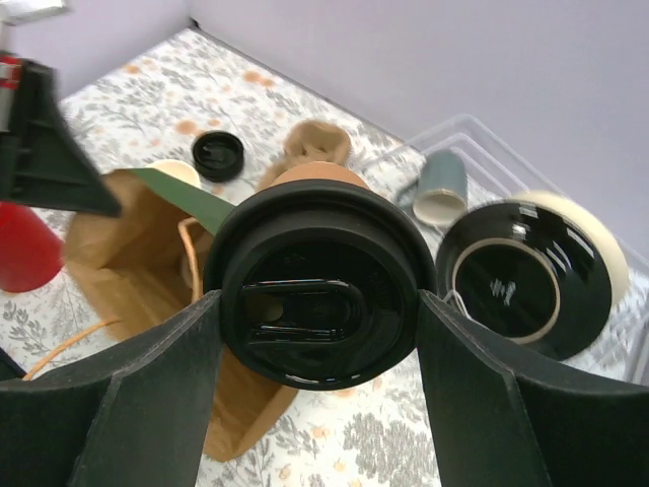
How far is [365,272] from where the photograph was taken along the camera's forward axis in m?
0.136

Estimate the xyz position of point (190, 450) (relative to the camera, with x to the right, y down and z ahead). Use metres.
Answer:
(-0.037, 0.055, 0.108)

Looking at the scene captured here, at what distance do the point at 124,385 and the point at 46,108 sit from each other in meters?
0.291

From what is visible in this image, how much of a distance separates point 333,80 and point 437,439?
823mm

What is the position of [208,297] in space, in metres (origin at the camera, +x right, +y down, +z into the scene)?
(-0.039, 0.016, 0.132)

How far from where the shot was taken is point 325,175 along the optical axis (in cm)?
16.8

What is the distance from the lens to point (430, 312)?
0.412 ft

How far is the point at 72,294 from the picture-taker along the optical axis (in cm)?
58.8

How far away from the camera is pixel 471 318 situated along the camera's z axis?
1.765 ft

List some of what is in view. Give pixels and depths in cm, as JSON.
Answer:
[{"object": "loose black lid", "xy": [218, 154], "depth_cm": 71.1}, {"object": "black plate", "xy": [527, 275], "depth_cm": 47.7}]

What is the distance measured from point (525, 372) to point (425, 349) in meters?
0.061

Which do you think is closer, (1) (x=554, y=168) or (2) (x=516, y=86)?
(2) (x=516, y=86)

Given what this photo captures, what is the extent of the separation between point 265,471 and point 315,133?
21.07 inches

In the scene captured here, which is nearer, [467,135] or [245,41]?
[467,135]

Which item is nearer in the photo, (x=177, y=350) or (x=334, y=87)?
(x=177, y=350)

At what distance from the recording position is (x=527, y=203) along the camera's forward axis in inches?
19.67

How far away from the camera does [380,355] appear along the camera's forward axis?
0.149m

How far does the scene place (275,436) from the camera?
510 millimetres
